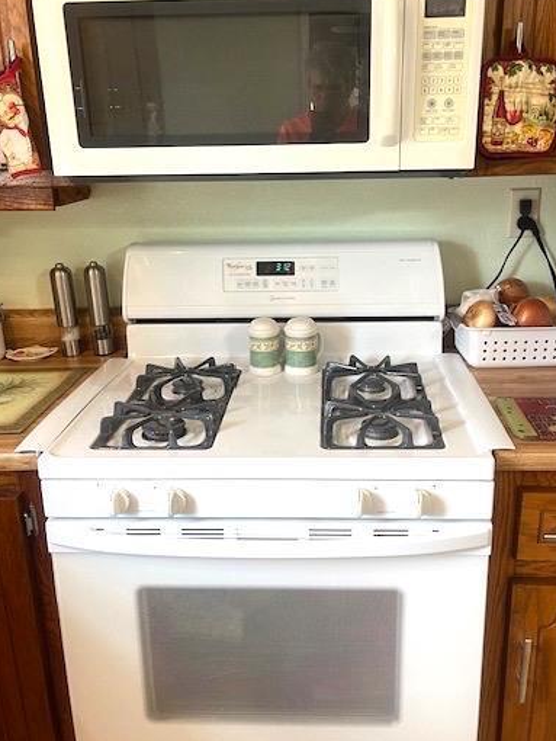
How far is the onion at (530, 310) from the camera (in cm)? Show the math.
Opposite edges: (512, 312), (551, 312)
True size ≈ 8.3 cm
Size in the image = 551 − 512 = 39 px
Focal length ≈ 720 px
Depth = focal length × true size ÷ size in the image = 720 × 8.3 ÷ 39 = 153.2 cm
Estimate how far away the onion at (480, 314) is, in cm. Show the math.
Opposite edges: (463, 318), (497, 318)
True size ≈ 7.4 cm
Size in the image = 497 − 463 = 34 px
Depth = focal length × true size ÷ size in the image = 720 × 7.4 ÷ 34 = 156.7 cm
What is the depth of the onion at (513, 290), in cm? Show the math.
Opposite edges: (497, 292), (529, 292)
True size ≈ 7.2 cm
Size in the image = 529 − 497 = 32 px
Depth = focal length × true size ÷ size in the image = 720 × 7.2 ÷ 32 = 162.0 cm
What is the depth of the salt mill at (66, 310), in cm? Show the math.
Opposite edges: (59, 262), (71, 356)
True size ≈ 22.0 cm
Size in the image = √((71 − 59)² + (356 − 262)²) = 95 px
Depth = focal length × true size ÷ size in the image = 720 × 22.0 ÷ 95 = 166.7 cm
